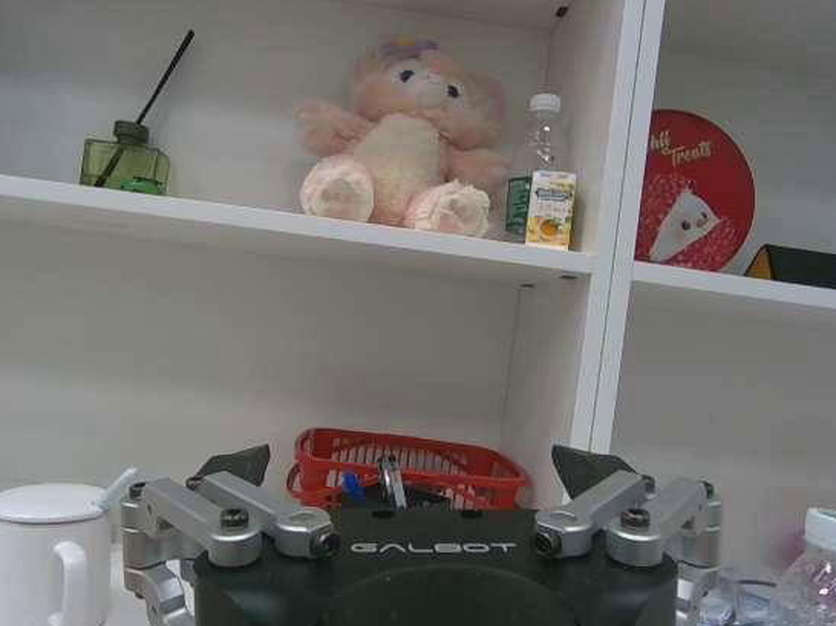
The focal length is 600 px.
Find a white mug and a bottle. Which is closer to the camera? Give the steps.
White mug: pixel (39, 597), depth: about 40.4 cm
Bottle: pixel (126, 163), depth: about 72.3 cm
Comparison: 40.4 < 72.3
Answer: white mug
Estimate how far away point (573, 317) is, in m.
0.58
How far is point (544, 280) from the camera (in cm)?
65.9
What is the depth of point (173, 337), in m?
0.77
